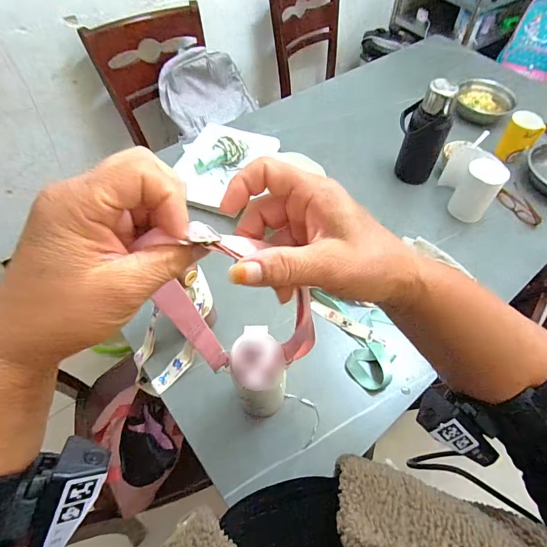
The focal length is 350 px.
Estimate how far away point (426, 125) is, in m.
0.793
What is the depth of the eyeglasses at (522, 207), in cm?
86.5
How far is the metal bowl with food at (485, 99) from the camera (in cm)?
102.8
